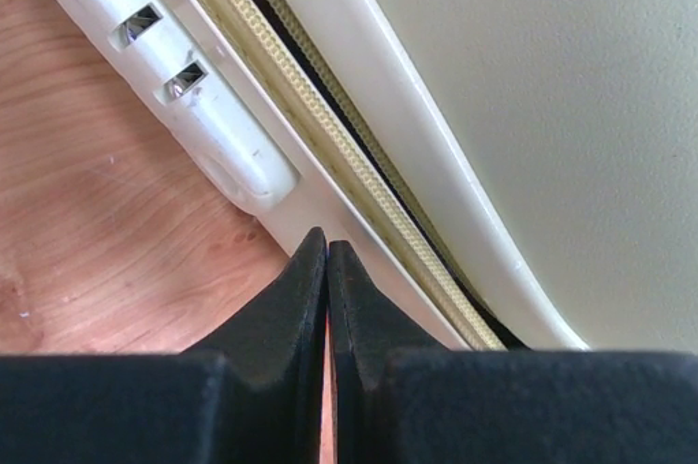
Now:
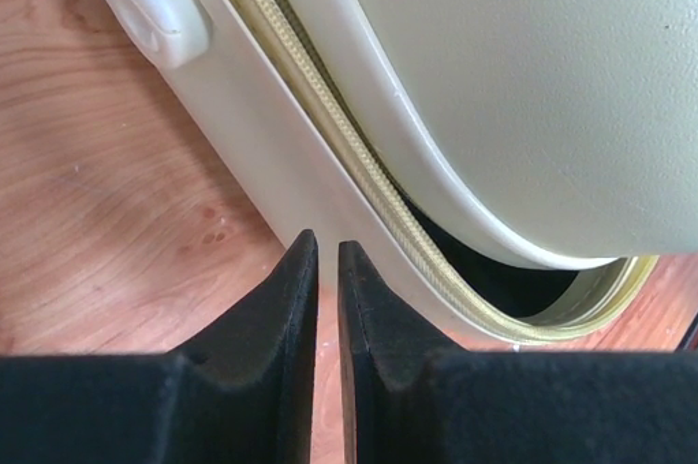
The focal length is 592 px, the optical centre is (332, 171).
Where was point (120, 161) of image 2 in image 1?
[156, 154]
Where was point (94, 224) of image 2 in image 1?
[128, 218]
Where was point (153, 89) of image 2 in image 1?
hidden
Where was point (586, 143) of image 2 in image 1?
[666, 168]
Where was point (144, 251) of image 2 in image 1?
[175, 248]
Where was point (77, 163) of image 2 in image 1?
[112, 154]
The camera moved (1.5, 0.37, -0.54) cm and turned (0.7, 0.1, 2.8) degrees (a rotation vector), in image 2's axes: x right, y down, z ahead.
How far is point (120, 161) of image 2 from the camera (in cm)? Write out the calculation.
Same point in image 1: (156, 154)
Lens distortion: small
With the camera's turn undone = (156, 154) rotated by (-0.7, -0.1, -2.8) degrees = (154, 170)
Parallax in x = 154 − 120 = 34 px
Pixels from centre = 154 − 332 = -178 px
Depth = (focal length × move right − pixels from centre × move ahead) ÷ parallax = (592 × 1.5 − (-178) × (-0.54)) ÷ 34 = (888 − 96.12) ÷ 34 = 791.88 ÷ 34 = 23.3 cm
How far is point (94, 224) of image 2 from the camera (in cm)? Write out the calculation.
Same point in image 1: (128, 218)
Lens distortion: small
With the camera's turn undone = (128, 218) rotated by (-0.7, -0.1, -2.8) degrees = (129, 235)
Parallax in x = 129 − 94 = 35 px
Pixels from centre = 129 − 332 = -203 px
Depth = (focal length × move right − pixels from centre × move ahead) ÷ parallax = (592 × 1.5 − (-203) × (-0.54)) ÷ 35 = (888 − 109.62) ÷ 35 = 778.38 ÷ 35 = 22.2 cm
